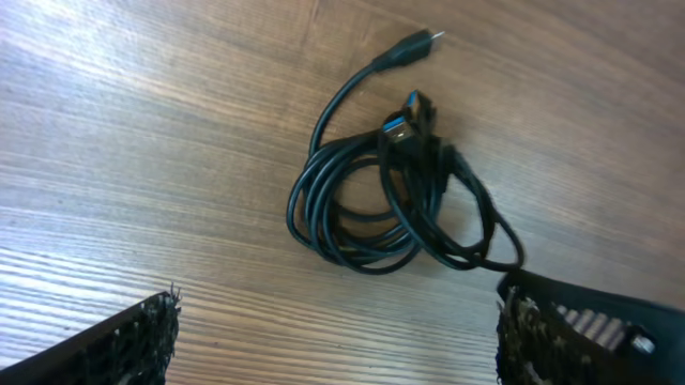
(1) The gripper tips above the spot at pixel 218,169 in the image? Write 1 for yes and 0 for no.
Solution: 0
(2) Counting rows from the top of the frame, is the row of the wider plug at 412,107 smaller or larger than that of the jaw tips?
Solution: smaller
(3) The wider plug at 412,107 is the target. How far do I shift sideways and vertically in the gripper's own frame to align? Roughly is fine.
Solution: right: 5 centimeters, then up: 2 centimeters
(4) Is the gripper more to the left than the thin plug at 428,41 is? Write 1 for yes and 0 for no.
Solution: 1
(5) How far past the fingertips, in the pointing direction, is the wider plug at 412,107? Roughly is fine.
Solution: 16 centimeters
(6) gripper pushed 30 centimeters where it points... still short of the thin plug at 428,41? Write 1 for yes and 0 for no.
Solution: 0
